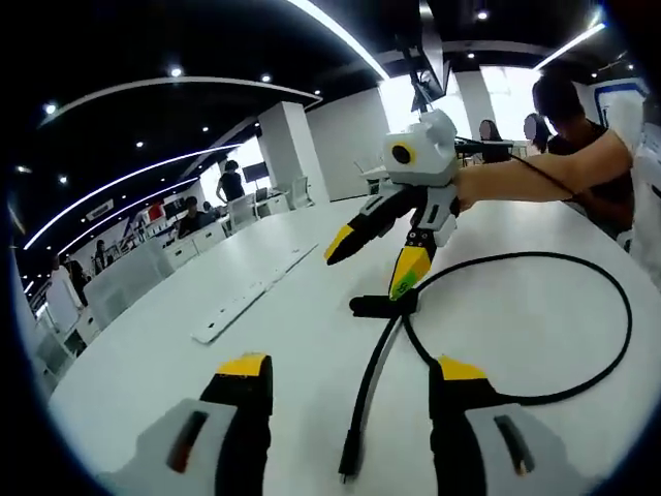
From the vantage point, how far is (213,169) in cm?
559.6

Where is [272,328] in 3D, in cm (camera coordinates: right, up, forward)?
(-8.5, -8.4, 22.7)

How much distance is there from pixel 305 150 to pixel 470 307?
4.47 m

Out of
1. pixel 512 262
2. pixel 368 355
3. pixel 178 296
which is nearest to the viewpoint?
pixel 368 355

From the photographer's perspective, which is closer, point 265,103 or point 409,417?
point 409,417

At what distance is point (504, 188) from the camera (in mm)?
219

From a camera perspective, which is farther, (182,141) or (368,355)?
(182,141)

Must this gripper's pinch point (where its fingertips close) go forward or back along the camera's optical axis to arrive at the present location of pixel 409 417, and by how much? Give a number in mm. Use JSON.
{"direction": "back", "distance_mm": 20}

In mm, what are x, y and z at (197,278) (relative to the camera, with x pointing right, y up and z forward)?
(-390, -64, 470)

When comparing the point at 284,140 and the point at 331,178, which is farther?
the point at 331,178

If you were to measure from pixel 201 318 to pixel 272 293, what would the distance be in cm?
13.2

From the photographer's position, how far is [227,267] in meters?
0.48

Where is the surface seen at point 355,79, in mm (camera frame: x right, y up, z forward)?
(192, 3753, 3560)

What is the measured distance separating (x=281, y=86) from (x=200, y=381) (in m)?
4.20

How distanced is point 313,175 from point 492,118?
4051mm

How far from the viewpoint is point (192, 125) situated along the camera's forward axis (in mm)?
2958

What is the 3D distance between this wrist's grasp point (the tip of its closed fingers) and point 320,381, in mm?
58

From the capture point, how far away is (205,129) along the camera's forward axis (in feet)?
10.71

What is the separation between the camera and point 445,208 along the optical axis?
0.20m

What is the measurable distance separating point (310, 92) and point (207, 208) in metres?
3.43

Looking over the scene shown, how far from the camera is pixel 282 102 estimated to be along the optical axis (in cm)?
333.3

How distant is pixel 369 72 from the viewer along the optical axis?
10.935 ft

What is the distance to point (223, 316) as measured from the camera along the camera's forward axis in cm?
26.4

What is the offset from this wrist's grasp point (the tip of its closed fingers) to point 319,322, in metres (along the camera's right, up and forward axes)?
(-0.026, -0.022, 0.094)

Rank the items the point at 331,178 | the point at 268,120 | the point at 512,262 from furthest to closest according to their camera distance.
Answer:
the point at 331,178 > the point at 268,120 > the point at 512,262

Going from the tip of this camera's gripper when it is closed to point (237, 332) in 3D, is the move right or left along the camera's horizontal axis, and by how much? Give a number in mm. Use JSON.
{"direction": "left", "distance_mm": 134}

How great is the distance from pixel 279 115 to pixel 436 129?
4.44m
